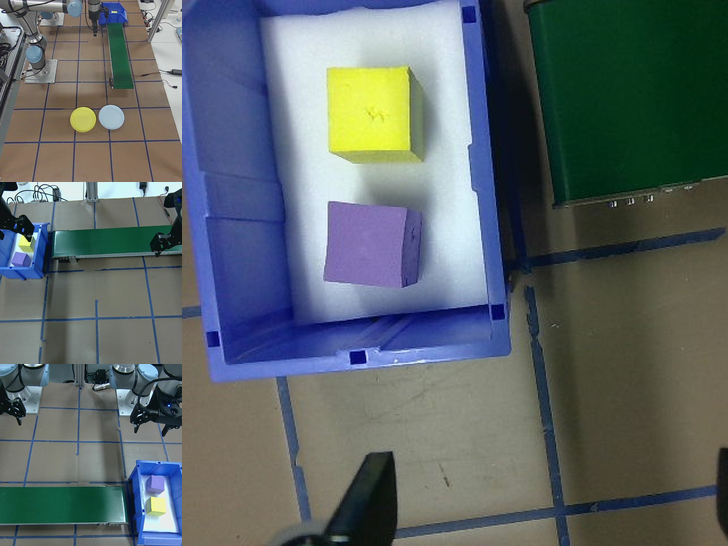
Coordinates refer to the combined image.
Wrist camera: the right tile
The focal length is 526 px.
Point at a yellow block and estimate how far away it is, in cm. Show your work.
Location: (373, 113)
Opposite edges: (372, 67), (375, 160)
Size in pixels = √((375 − 372)² + (160 − 67)²) = 93 px
Real size ≈ 6.7 cm
Depth = focal length × real size / size in pixels = 526 × 6.7 / 93 = 37.9 cm
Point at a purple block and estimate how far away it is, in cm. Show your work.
Location: (371, 243)
Opposite edges: (328, 242), (420, 249)
Size in pixels = √((420 − 328)² + (249 − 242)²) = 92 px
Real size ≈ 7.4 cm
Depth = focal length × real size / size in pixels = 526 × 7.4 / 92 = 42.3 cm
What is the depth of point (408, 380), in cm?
49.4
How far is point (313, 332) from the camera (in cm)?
44.1
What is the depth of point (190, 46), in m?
0.350
